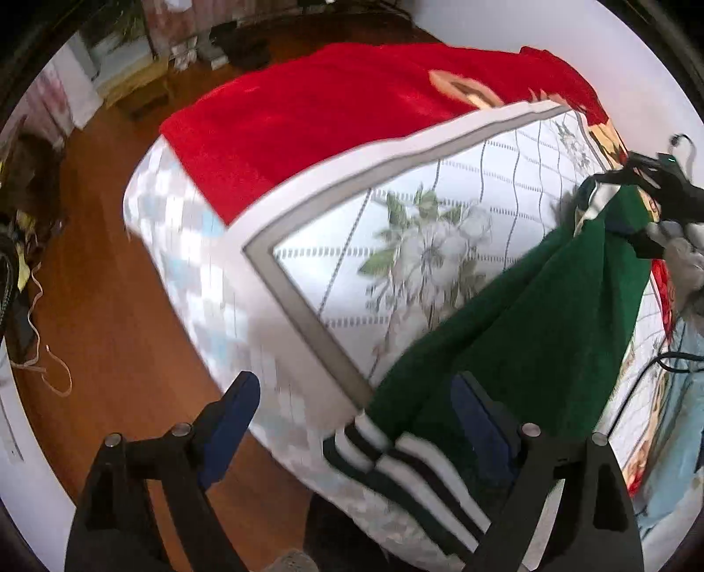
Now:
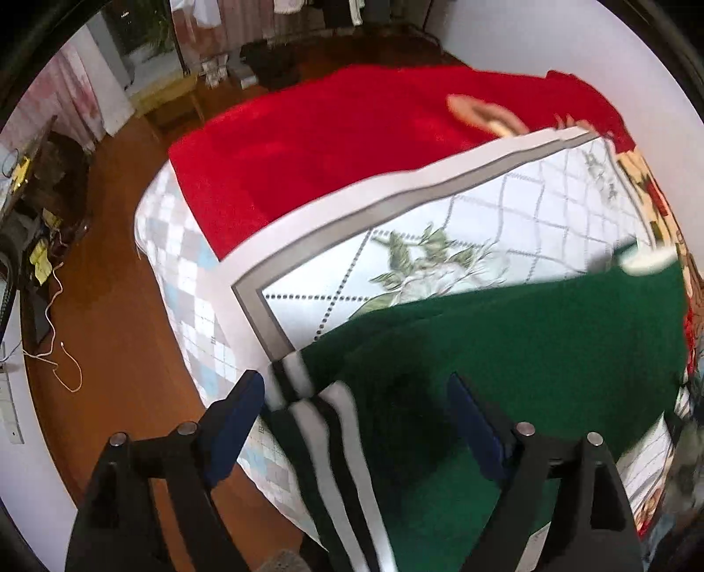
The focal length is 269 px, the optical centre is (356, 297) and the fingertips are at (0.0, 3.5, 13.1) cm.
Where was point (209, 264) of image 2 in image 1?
[214, 231]
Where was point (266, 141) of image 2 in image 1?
[262, 113]
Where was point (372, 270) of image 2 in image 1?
[374, 227]
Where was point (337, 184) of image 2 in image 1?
[333, 150]
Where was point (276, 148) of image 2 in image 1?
[272, 119]
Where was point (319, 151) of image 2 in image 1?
[313, 122]
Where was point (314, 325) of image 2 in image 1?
[326, 280]
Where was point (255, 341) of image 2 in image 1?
[268, 299]
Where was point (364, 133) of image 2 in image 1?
[354, 106]
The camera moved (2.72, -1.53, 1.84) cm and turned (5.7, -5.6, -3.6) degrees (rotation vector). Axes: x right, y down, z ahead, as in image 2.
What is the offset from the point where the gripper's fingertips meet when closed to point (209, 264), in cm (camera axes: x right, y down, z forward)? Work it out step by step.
In image 1: (214, 231)
Lens distortion: significant, but it mostly cancels in the depth
With the camera's turn undone = (214, 231) rotated by (-5.7, 5.6, 3.6) degrees = (252, 254)
Parallax in x = 252 - 209 = 43 px
Pixels from centre = 252 - 356 = -104 px
Depth = (focal length × move right - pixels from centre × move ahead) / parallax = (269 × 2.72 - (-104) × 1.84) / 43 = (731.68 - (-191.36)) / 43 = 923.04 / 43 = 21.5 cm
Right of the camera ≈ -13.2 cm
Down from the camera ≈ -3.0 cm
Offset = (right, down, depth) - fingertips = (-13.2, -3.0, 21.5) - (0.0, 3.5, 13.1) = (-13.2, -6.5, 8.4) cm
Between the fingers? no
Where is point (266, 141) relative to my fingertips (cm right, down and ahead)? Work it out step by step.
In image 1: (262, 113)
Lens distortion: too large to triangulate
Depth by eye ≈ 23.8 cm
Right of the camera ≈ -9.5 cm
Down from the camera ≈ -16.5 cm
Offset = (right, down, depth) - fingertips = (-9.5, -16.5, 23.8) - (0.0, 3.5, 13.1) = (-9.5, -20.0, 10.7) cm
Between the fingers? no
